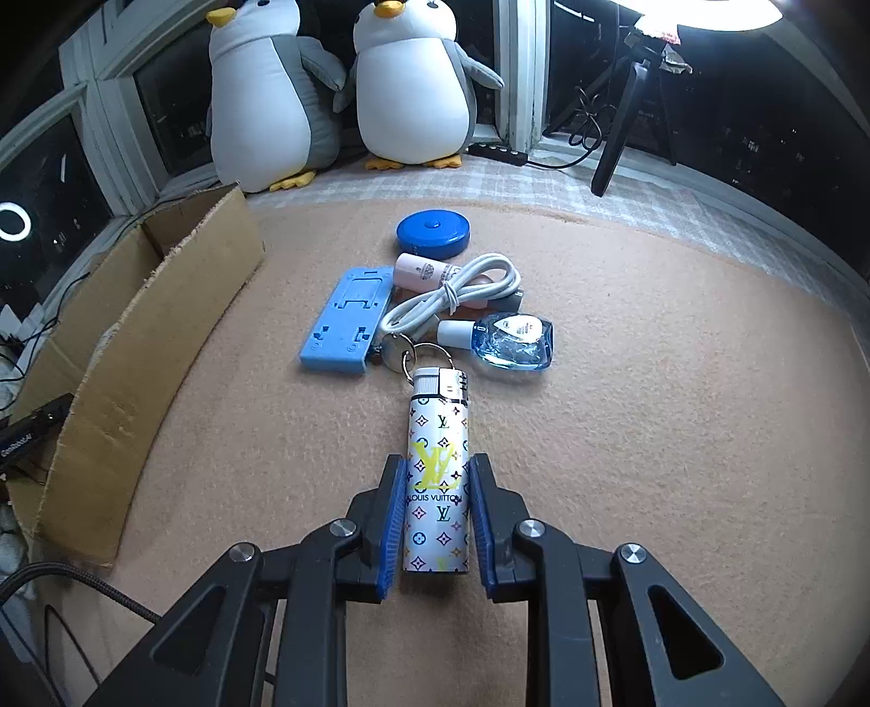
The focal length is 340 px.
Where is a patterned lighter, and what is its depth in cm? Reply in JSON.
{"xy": [436, 519], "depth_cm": 10.6}
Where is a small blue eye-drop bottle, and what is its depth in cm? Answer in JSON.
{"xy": [515, 342], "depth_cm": 14.7}
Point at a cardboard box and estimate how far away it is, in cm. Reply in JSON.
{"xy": [191, 278], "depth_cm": 15.2}
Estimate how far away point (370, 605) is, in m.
0.105
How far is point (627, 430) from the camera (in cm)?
13.7
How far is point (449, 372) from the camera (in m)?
0.133
